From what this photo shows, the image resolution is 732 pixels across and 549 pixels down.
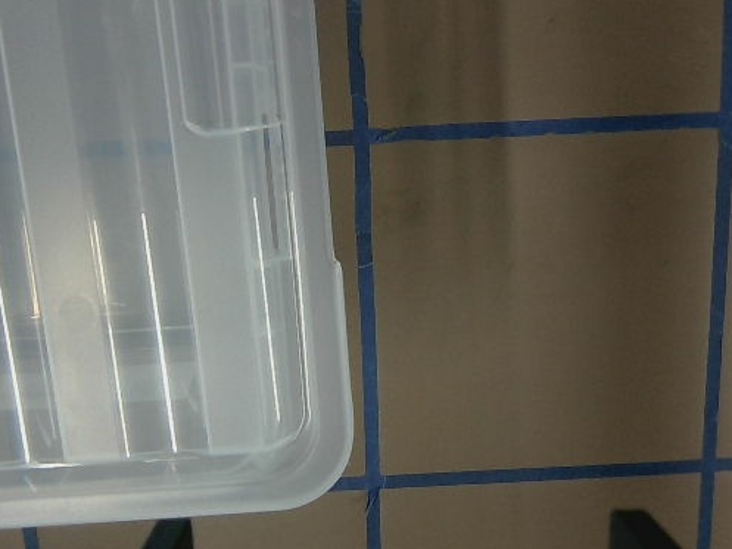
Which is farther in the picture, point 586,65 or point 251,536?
point 251,536

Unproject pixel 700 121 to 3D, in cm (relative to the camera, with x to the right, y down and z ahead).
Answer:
(21.6, -9.9, 45.0)

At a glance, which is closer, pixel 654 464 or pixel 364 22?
pixel 364 22

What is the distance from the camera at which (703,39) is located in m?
0.442

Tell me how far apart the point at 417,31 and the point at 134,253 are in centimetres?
22.1

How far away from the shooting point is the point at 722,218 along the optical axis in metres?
0.461

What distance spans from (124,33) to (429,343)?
268mm

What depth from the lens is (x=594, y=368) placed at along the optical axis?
18.69 inches

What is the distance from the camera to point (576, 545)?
496mm

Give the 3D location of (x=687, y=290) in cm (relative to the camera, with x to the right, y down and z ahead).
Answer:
(21.6, 1.1, 46.8)

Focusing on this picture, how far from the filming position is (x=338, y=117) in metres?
0.440

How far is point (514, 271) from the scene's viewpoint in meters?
0.461

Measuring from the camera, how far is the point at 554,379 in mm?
475

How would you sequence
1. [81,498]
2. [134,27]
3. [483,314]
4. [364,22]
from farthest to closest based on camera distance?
[483,314], [364,22], [134,27], [81,498]

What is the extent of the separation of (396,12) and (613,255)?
21.2 centimetres

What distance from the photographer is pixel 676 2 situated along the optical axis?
1.436ft

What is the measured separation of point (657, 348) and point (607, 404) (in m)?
0.051

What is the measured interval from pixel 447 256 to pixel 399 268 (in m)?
0.032

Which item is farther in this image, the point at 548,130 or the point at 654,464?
the point at 654,464

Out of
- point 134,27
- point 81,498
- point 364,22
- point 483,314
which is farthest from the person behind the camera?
point 483,314

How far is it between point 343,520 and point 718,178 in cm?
34.4

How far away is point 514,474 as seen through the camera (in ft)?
1.592

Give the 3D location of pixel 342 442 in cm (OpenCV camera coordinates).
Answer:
(-1.0, 7.5, 30.3)
